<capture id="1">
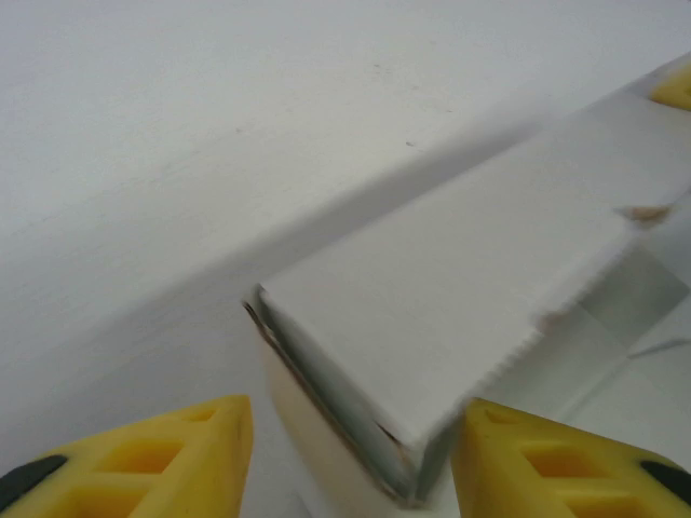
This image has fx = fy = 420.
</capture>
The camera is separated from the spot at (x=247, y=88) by 254 millimetres.
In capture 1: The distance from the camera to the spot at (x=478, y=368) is 82 millimetres.
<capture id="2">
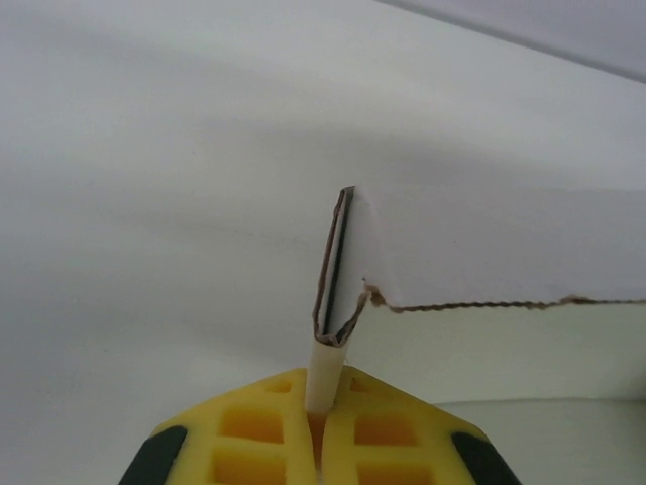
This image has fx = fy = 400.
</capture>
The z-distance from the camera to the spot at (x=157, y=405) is 197 millimetres.
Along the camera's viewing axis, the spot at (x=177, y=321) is 216 millimetres out.
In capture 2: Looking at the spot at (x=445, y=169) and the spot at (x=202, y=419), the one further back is the spot at (x=445, y=169).
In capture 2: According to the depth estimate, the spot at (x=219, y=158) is 266 millimetres from the camera.
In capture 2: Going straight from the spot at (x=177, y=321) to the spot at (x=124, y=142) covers 124 millimetres.
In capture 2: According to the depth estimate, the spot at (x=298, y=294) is 239 millimetres from the camera.
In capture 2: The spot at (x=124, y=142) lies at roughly 254 millimetres from the camera.
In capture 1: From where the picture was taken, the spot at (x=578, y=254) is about 100 millimetres away.
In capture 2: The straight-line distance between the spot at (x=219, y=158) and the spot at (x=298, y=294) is 107 millimetres.
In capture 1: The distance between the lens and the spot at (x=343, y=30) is 302 millimetres.
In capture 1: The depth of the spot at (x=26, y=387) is 149 millimetres.
